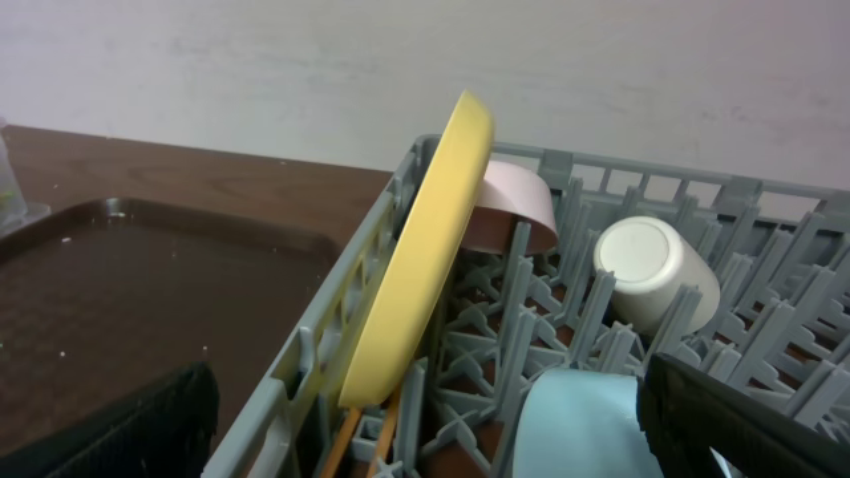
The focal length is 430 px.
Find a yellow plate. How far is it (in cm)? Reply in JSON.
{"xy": [434, 226], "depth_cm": 16.5}
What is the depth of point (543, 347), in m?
0.334
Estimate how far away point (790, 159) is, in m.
0.536
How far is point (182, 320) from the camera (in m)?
0.334
